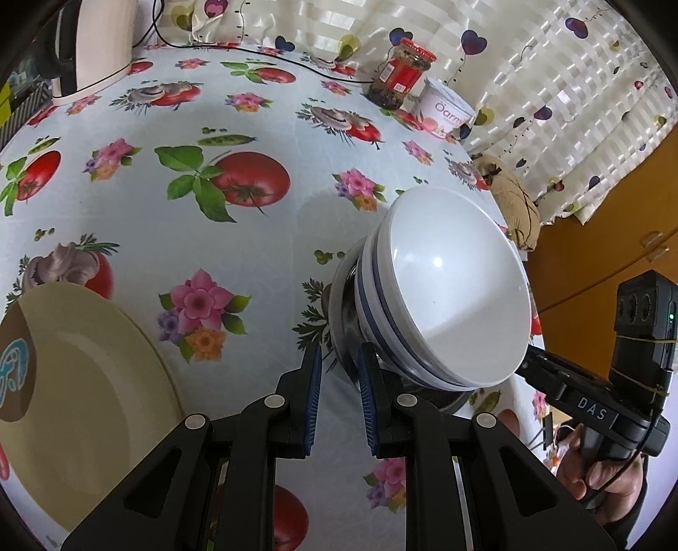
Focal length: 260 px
1. distance pixel (301,101) and pixel (207,235)
(A) 15.2 cm (B) 6.2 cm (C) 23.9 cm (D) 9.7 cm
C
2. Is pixel (326,334) located more distant from the camera compared to pixel (301,101)?
(A) Yes (B) No
B
3. Guess how far pixel (448,234) is from the lens.
(A) 15.0 cm (B) 8.8 cm
A
